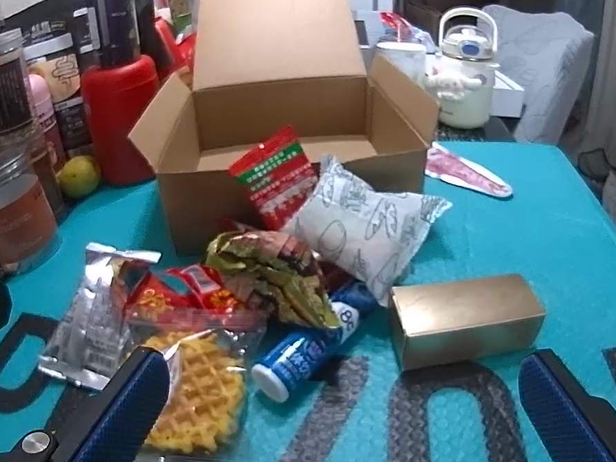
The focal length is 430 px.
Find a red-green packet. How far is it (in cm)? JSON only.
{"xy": [274, 177], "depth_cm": 32.1}
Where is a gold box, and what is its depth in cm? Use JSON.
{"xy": [467, 319], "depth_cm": 25.6}
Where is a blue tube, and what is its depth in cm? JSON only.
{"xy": [309, 350], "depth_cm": 25.3}
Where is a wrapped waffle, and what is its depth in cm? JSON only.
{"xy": [198, 393], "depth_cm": 22.0}
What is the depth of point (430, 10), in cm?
123.1
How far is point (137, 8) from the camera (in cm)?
48.3
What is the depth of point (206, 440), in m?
0.198
